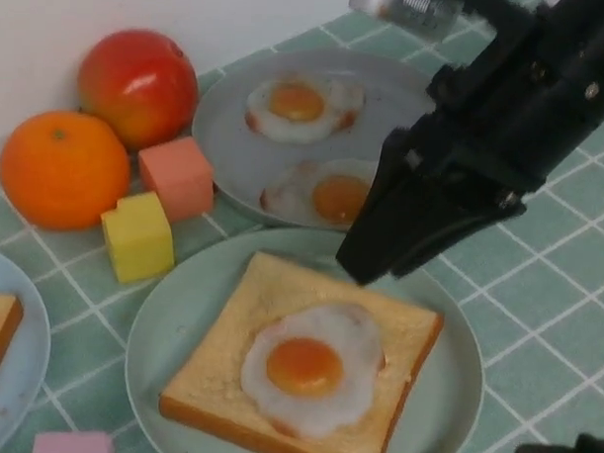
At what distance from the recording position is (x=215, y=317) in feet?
1.614

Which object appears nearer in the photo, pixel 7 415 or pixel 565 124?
pixel 565 124

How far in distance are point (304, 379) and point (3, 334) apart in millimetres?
164

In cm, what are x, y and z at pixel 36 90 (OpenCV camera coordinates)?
(-17.4, -8.9, 58.0)

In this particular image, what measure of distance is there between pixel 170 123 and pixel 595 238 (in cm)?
27.2

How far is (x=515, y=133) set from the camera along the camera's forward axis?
0.380 m

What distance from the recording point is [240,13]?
0.659 m

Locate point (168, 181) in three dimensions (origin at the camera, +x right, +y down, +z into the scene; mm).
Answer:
(-80, -27, 536)

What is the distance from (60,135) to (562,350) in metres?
0.309

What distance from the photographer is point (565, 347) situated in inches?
19.59

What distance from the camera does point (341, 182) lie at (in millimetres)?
571

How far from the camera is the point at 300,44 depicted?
70.4cm

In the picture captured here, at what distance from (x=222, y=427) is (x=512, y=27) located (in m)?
0.222

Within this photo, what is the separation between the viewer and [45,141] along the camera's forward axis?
0.517 meters

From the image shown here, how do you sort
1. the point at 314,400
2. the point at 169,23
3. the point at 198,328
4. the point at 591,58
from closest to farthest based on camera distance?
1. the point at 591,58
2. the point at 314,400
3. the point at 198,328
4. the point at 169,23

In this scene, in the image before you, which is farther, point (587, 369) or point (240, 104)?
point (240, 104)

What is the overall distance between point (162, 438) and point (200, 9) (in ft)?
1.073

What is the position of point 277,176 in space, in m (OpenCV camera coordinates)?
(-0.016, -0.032, 0.581)

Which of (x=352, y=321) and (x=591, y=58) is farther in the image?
(x=352, y=321)

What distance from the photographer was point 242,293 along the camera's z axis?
483 millimetres

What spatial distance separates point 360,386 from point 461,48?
358 mm

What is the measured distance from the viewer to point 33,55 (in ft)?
1.849

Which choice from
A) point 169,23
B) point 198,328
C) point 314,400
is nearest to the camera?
point 314,400
